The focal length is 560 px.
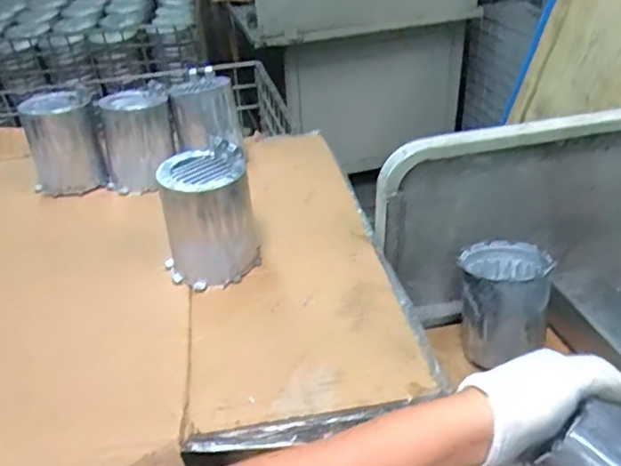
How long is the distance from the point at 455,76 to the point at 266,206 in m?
1.672

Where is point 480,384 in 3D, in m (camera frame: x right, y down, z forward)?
(0.112, 0.100, 0.367)

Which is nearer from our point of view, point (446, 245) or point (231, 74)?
point (446, 245)

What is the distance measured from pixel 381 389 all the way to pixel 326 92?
161.8cm

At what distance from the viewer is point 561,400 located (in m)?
0.348

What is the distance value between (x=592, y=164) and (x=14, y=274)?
2.443ft

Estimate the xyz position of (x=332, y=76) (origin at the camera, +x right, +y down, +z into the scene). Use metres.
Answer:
(0.075, -0.538, 1.911)

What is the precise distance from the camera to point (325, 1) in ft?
5.439

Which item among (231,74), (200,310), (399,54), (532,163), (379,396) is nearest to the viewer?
(379,396)

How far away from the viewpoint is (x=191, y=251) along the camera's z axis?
0.562 m

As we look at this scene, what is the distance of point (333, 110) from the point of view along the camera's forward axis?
6.634ft

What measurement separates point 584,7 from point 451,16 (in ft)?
1.587

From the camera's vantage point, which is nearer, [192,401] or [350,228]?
[192,401]

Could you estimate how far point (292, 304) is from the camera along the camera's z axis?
539mm

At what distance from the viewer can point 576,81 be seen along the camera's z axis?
63.32 inches

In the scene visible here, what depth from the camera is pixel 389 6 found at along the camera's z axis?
5.949 ft

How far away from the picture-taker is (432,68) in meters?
2.073

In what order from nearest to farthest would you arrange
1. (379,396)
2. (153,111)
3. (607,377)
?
1. (607,377)
2. (379,396)
3. (153,111)

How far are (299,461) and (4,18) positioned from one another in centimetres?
180.8

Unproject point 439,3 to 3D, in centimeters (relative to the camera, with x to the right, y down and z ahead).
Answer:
(43.6, -77.9, 189.1)

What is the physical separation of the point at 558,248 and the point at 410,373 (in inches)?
14.02

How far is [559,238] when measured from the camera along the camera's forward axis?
0.709 m

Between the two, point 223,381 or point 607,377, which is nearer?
point 607,377
